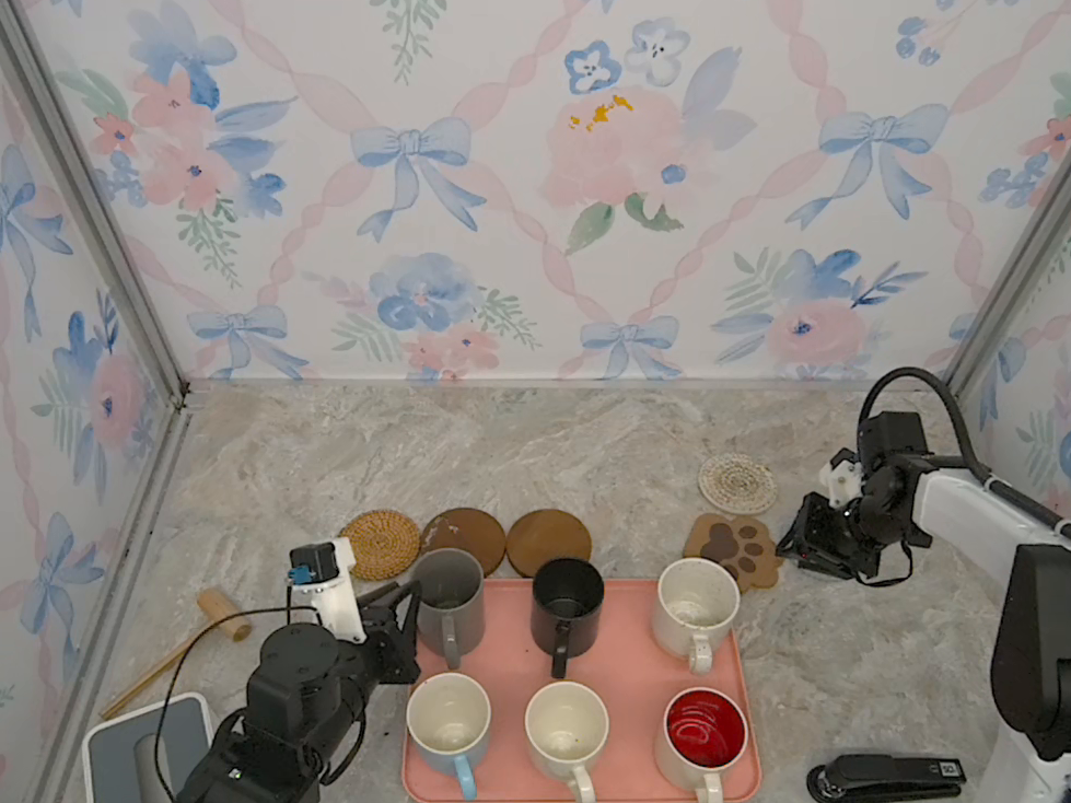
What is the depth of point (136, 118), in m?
0.943
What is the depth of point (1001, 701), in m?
0.569
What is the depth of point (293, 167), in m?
1.001
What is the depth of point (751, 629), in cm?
98.2
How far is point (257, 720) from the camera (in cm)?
59.9
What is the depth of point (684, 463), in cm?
114.5
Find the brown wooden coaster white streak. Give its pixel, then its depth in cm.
(465, 530), 105.8 cm
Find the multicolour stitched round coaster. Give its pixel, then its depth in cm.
(738, 483), 111.0 cm
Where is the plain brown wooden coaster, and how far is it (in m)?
(532, 538), 1.050 m
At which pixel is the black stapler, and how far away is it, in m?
(846, 777), 0.820 m
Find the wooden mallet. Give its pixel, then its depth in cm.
(213, 607), 97.7 cm
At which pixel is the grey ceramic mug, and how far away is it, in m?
(450, 589), 0.881 m
